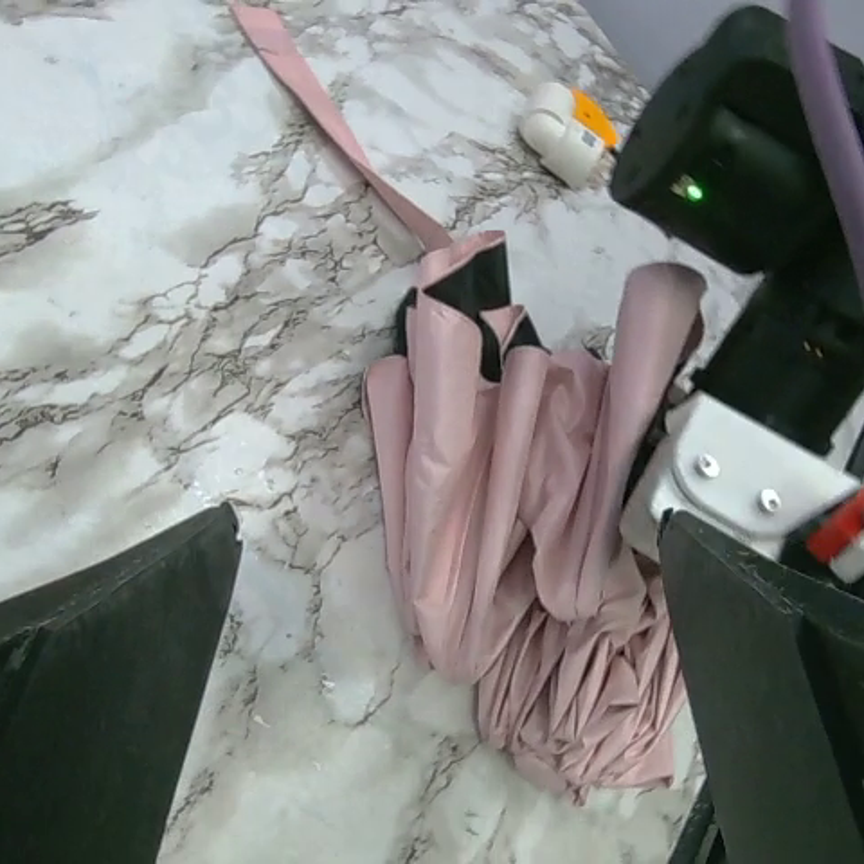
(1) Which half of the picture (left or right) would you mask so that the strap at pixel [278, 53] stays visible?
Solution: right
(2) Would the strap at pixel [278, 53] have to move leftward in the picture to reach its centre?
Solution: no
